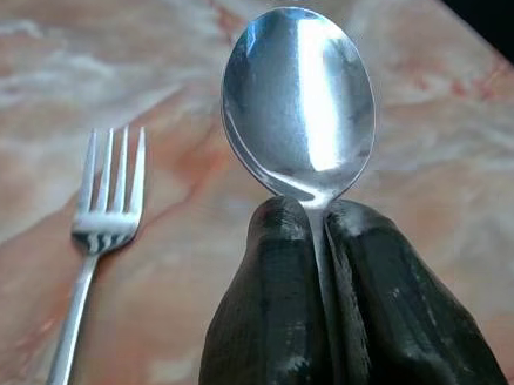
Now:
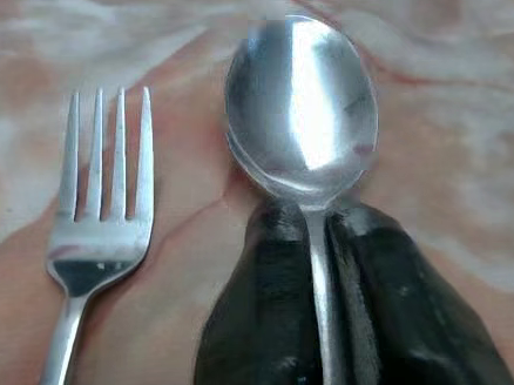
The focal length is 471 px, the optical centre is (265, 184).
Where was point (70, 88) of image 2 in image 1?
[82, 124]
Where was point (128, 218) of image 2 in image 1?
[125, 211]
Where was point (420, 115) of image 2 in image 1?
hidden
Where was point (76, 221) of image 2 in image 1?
[91, 208]
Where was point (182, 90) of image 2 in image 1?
[162, 130]
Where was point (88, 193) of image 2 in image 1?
[99, 191]
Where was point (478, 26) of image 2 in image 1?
[378, 97]
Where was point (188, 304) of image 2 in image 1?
[160, 261]
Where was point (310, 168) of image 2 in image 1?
moved
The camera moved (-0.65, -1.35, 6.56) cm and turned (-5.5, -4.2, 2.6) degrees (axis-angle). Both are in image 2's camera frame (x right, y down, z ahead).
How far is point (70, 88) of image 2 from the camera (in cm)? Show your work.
In image 1: (82, 124)
Lens distortion: small
Without the rotation = (82, 124) rotated by (5.5, 4.2, -2.6) degrees = (115, 87)
Shift in x = 115 - 70 = 45 px
Pixels from centre = 115 - 265 = -150 px
Depth = (focal length * move right - pixels from centre * move ahead) / shift = (471 * (-0.65) - (-150) * 6.56) / 45 = (-306.15 - (-984)) / 45 = 677.85 / 45 = 15.1 cm
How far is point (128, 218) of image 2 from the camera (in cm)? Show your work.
In image 1: (125, 211)
Lens distortion: small
Without the rotation = (125, 211) rotated by (5.5, 4.2, -2.6) degrees = (162, 171)
Shift in y = 171 - 218 = -47 px
Pixels from centre = 171 - 184 = -13 px
Depth = (focal length * move down - pixels from centre * move ahead) / shift = (471 * (-1.35) - (-13) * 6.56) / (-47) = (-635.85 - (-85.28)) / (-47) = -550.57 / (-47) = 11.7 cm
